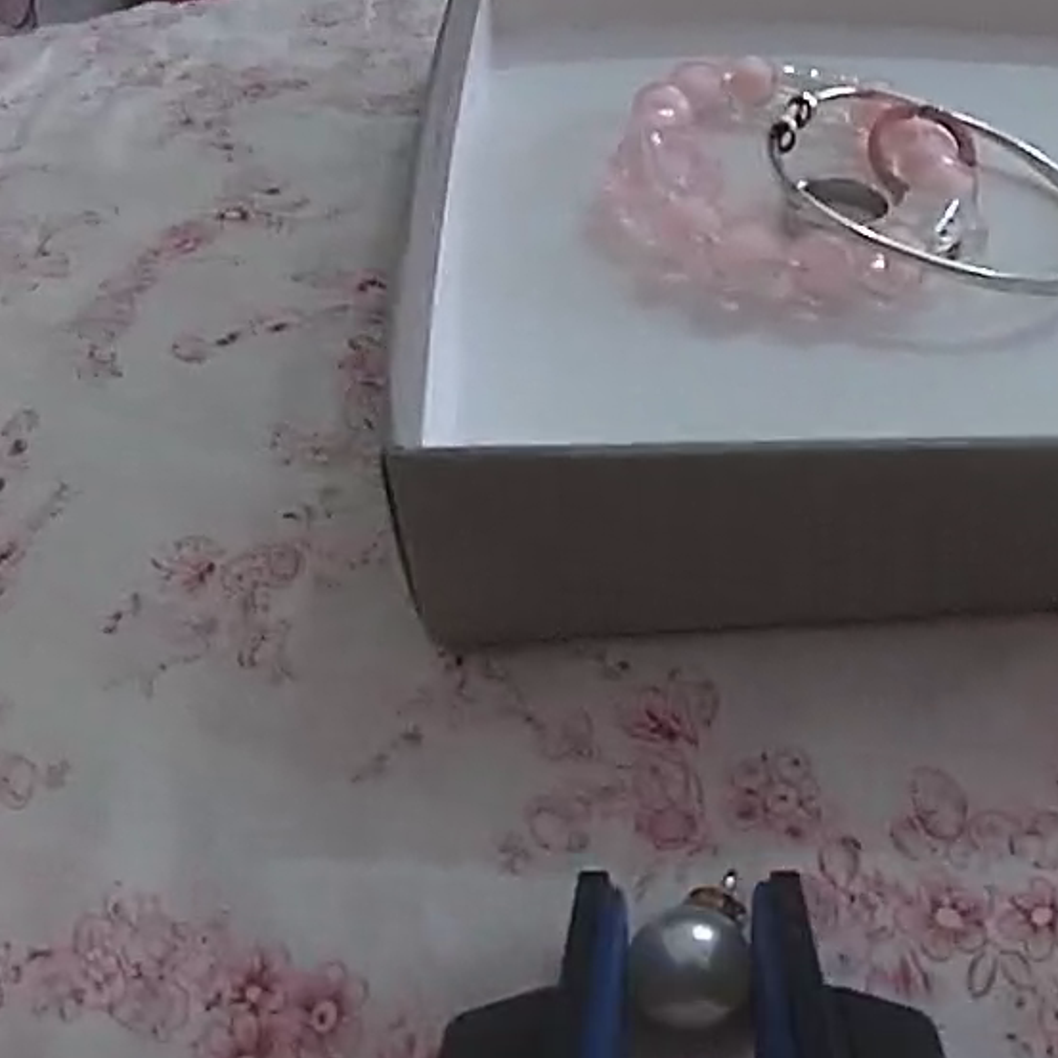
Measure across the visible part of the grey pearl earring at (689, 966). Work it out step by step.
Actual size ≈ 1.5 cm
Edges: (689, 890), (689, 1030)
Apparent size = 1030 - 890 = 140 px
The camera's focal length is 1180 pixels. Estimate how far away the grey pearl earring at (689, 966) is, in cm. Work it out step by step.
Depth = focal length * actual size / apparent size = 1180 * 1.5 / 140 = 12.6 cm
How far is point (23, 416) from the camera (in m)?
0.185
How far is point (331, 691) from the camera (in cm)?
15.0
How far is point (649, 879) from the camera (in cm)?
13.4
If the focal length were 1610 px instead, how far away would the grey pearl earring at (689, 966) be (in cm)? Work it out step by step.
Depth = focal length * actual size / apparent size = 1610 * 1.5 / 140 = 17.2 cm
